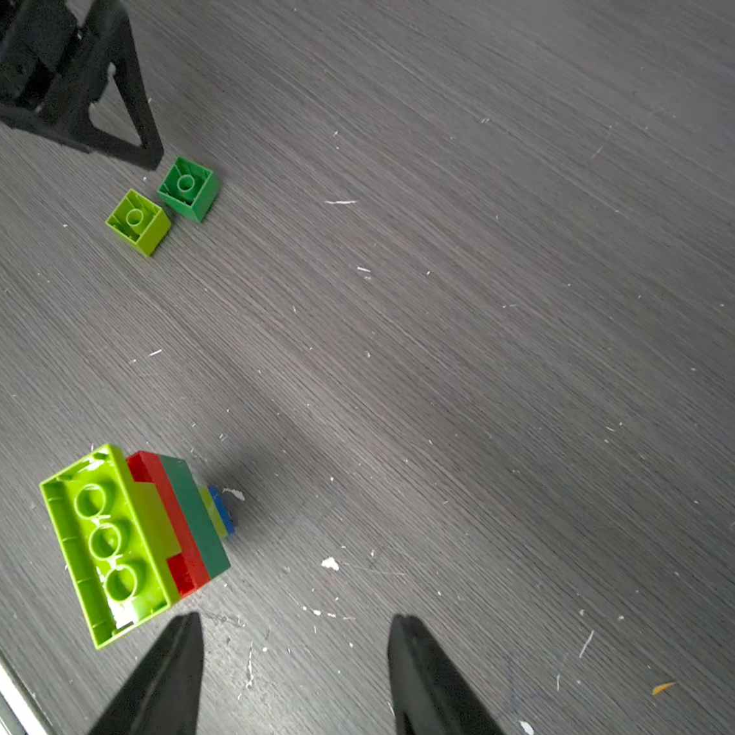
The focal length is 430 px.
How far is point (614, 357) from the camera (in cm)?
28.1
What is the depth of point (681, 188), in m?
0.301
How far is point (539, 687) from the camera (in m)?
0.247
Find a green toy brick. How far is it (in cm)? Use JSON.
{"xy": [190, 186], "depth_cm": 31.7}
